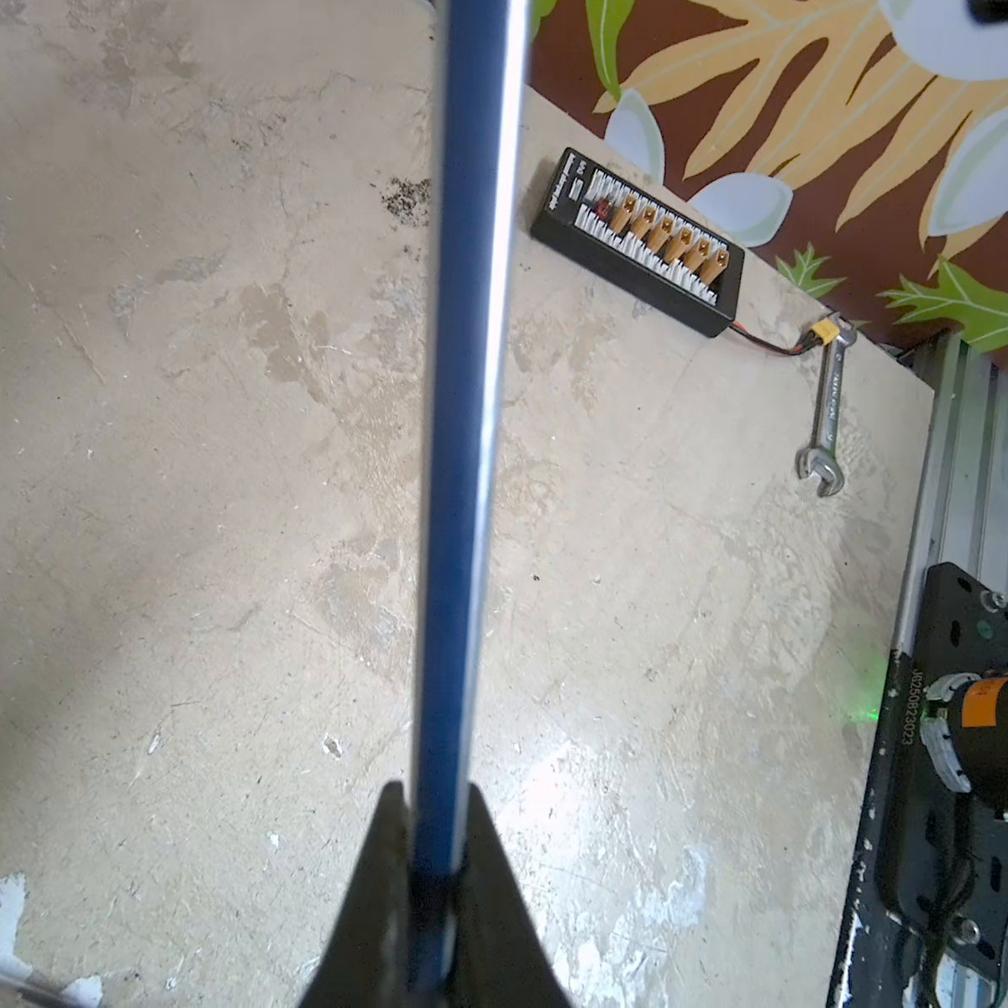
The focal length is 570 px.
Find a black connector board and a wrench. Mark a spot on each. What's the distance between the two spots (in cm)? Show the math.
Black connector board: pixel (574, 225), depth ≈ 35.8 cm
Wrench: pixel (815, 459), depth ≈ 36.5 cm
Difference in the image plane ≈ 20.9 cm
Depth difference = 36.5 − 35.8 = 0.7 cm
Straight-line distance = √(difference in the image plane² + depth difference²) = √(20.9² + 0.7²) = 20.9 cm
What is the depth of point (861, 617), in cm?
33.7
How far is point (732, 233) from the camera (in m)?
0.49
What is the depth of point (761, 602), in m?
0.32
